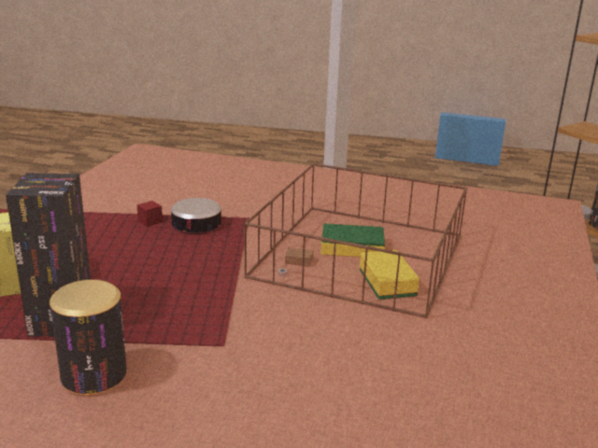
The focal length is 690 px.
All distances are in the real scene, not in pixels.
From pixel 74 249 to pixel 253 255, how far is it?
12.90 inches

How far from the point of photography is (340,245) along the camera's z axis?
1.089 m

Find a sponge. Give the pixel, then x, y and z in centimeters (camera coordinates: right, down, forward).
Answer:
(386,275), at (12.4, 7.4, 97.8)

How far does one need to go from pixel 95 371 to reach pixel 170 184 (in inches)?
25.77

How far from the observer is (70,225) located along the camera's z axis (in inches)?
32.05

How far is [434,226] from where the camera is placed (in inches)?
46.82

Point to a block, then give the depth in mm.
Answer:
[296,257], 1058 mm

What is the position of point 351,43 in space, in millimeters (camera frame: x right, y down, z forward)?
(187, -640, 2432)

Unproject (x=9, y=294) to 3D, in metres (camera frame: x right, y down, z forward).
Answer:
(-0.399, 0.097, 0.949)

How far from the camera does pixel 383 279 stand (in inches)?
38.10

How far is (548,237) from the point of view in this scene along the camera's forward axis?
118.8 cm

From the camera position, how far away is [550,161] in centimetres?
241.9

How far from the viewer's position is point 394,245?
3.734 feet

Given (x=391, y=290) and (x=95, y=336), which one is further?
(x=391, y=290)

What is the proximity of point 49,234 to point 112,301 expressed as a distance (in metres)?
0.131

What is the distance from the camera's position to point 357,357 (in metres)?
0.849

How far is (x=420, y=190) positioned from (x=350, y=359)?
60.5cm

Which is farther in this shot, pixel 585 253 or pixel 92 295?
pixel 585 253

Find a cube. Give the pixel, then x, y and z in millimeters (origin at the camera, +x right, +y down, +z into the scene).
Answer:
(149, 213), at (-252, -18, 1163)
